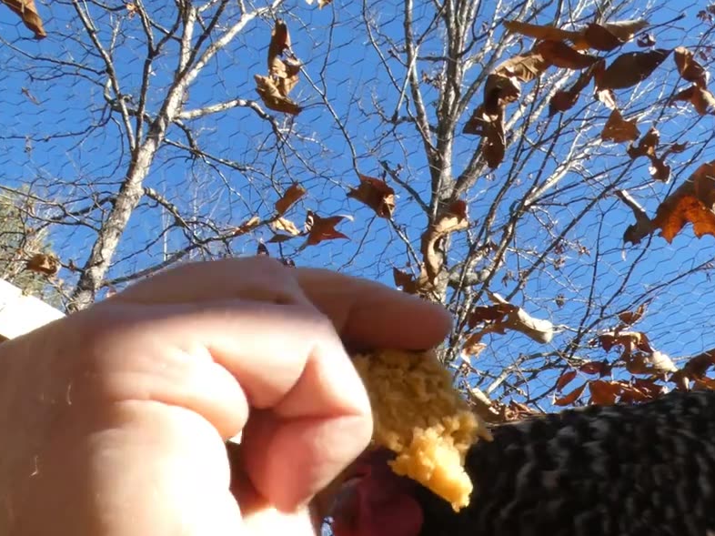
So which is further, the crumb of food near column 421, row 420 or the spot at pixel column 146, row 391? The crumb of food near column 421, row 420.
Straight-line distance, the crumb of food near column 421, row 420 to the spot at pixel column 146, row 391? 104 millimetres.
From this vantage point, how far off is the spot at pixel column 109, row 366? 137 millimetres.
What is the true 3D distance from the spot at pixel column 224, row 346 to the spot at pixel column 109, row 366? 18 millimetres.
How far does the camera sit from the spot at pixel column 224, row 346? 146 millimetres.
